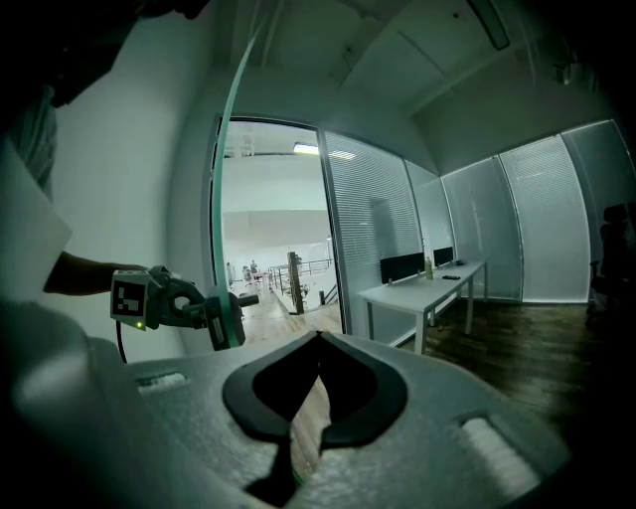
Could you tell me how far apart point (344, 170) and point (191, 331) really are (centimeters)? That's roughly 169.8 cm.
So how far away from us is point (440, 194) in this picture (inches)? Roughly 77.2 in from the viewpoint.
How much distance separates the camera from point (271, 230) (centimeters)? 294.4 cm, roughly.
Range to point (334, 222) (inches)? About 45.2 in.
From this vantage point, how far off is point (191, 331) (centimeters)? It's roughly 69.1 cm from the lens.
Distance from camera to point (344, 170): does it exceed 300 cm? No.
